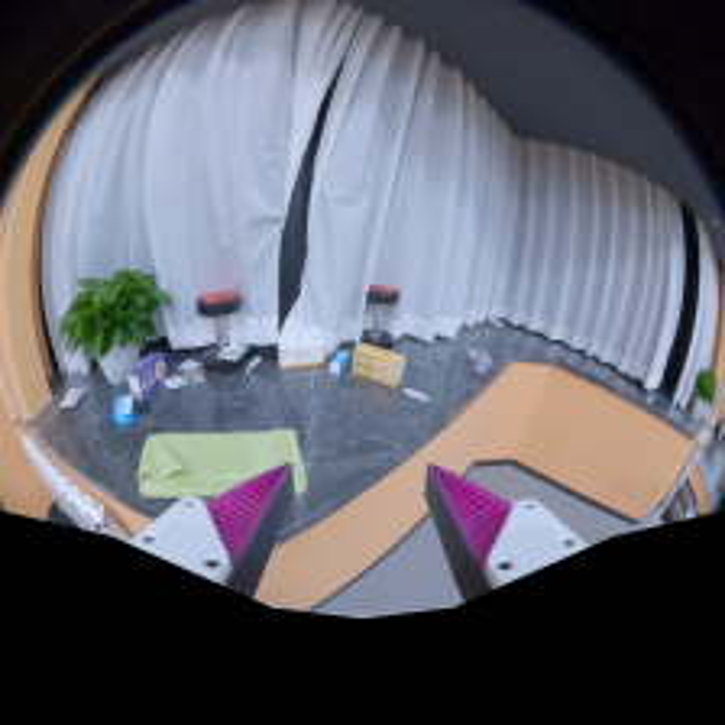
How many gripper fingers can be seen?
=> Two.
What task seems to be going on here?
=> The gripper seems to be about to fold or pick up the cloth lying in front of it.
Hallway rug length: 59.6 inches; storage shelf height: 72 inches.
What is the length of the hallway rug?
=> 59.6 inches
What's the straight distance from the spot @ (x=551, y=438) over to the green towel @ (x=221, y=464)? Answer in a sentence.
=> Going straight from the spot @ (x=551, y=438) to the green towel @ (x=221, y=464) covers 1.956 metres.
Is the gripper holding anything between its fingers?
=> No, it's empty.
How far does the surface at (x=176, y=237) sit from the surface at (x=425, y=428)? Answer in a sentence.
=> A straight line from the surface at (x=425, y=428) to the surface at (x=176, y=237) would be 1.002 metres long.
